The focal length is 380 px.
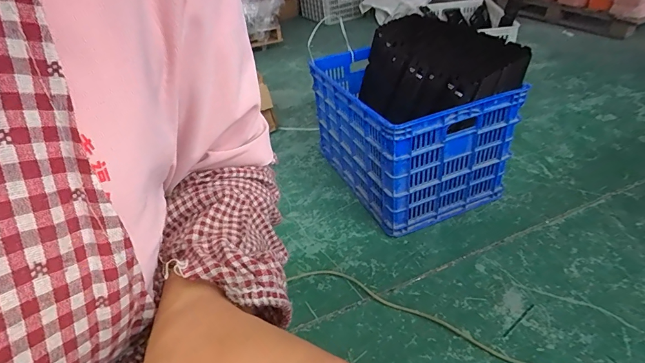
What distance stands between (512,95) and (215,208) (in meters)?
0.951

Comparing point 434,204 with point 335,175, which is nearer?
point 434,204

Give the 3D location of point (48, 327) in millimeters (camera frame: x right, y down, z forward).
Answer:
(-89, 47, 122)

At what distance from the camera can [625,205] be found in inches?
40.75

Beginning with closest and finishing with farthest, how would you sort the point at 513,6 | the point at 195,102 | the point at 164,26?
the point at 164,26 → the point at 195,102 → the point at 513,6

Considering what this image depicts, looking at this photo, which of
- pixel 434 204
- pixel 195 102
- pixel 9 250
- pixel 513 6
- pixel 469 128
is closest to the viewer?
pixel 9 250

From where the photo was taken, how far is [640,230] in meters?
0.966

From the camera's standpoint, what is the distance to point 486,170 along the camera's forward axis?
1.130m

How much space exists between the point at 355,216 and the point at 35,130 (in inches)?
46.77

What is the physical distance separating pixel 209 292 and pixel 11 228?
0.259 ft

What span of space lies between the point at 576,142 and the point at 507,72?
60.2 centimetres

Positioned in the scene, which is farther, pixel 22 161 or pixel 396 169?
pixel 396 169

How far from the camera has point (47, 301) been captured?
0.395 feet

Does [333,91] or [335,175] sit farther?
[335,175]

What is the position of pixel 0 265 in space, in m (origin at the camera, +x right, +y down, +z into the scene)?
(-0.095, 0.025, 0.110)

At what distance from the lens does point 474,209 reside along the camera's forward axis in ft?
3.851

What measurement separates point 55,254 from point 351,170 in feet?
4.088

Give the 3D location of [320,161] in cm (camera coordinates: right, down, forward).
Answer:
(-0.7, -8.4, 160.6)

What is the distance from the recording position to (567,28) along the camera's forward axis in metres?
1.732

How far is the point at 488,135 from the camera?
3.442 ft

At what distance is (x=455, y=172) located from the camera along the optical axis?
1090 millimetres

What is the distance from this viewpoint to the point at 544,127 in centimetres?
140.4

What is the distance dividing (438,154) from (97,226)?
100.5 cm
